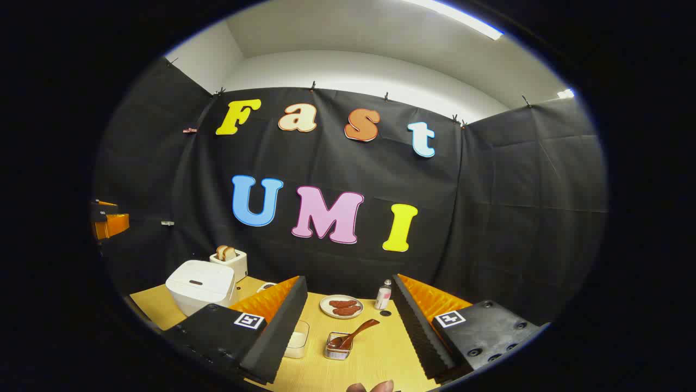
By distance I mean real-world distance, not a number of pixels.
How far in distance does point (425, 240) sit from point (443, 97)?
5.488 ft

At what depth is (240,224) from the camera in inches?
34.00

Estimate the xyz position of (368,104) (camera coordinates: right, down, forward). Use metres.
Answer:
(0.127, -0.749, 1.051)

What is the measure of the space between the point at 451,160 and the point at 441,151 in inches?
4.10

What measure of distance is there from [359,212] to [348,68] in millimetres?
1539

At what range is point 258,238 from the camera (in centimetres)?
87.1

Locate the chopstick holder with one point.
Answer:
(338,348)

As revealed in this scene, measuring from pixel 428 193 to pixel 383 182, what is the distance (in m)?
0.292

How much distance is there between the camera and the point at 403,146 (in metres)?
1.012

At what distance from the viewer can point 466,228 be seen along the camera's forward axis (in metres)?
0.854

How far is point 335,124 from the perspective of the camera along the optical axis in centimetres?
98.2

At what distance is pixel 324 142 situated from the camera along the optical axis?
0.953m

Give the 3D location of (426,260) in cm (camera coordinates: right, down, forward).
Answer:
(46.2, 42.1, 92.5)

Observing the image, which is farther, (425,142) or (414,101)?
(414,101)

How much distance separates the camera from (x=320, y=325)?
49.1cm

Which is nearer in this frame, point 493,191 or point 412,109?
point 493,191

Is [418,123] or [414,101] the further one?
[414,101]

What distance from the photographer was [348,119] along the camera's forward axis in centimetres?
100.1
